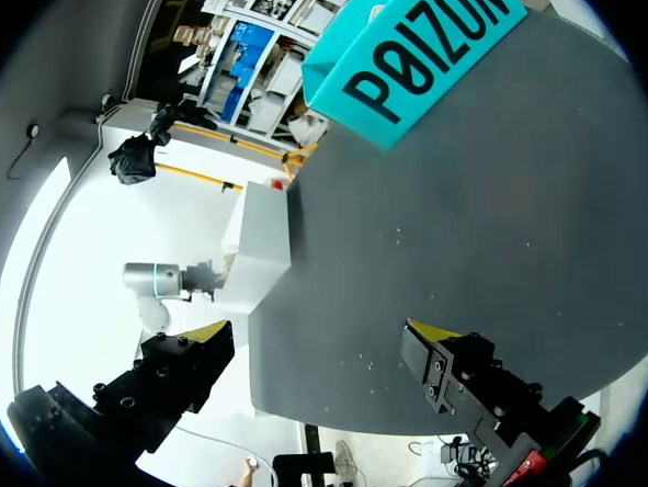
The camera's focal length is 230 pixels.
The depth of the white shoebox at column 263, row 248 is 575 millimetres.
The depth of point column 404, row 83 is 253 millimetres.
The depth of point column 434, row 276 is 242 millimetres.
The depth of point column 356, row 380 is 300 millimetres.
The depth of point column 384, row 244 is 327 millimetres.
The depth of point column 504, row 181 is 182 millimetres.
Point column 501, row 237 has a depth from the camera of 180 millimetres.
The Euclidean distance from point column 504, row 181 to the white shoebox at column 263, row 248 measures 528 millimetres.
